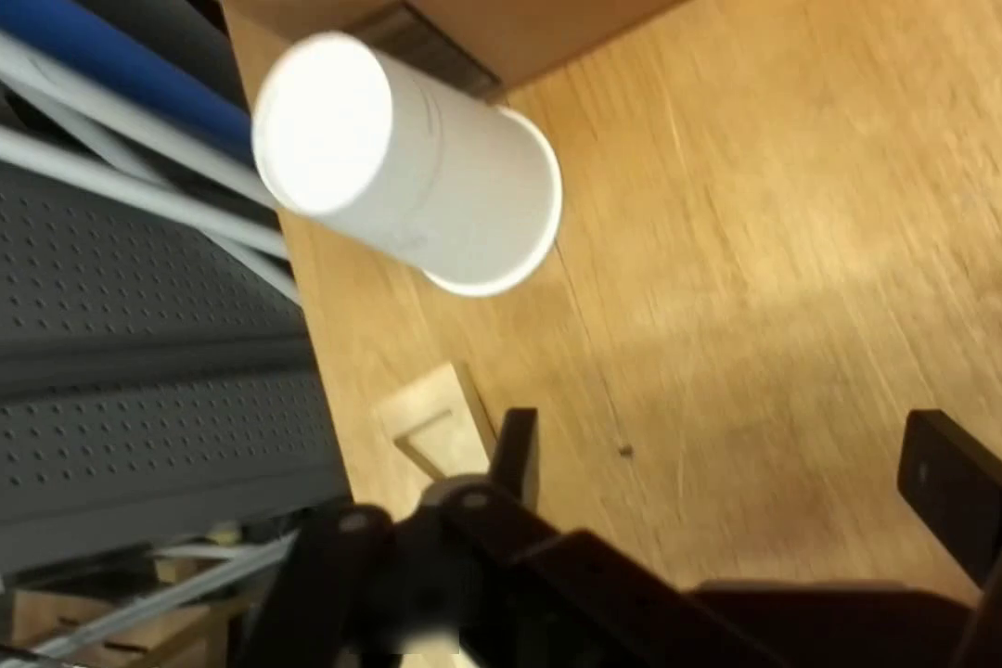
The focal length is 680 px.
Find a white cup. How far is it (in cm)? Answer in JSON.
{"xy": [419, 168], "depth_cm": 23.5}
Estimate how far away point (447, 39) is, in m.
0.27
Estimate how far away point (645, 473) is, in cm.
29.6
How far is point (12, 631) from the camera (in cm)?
146.0
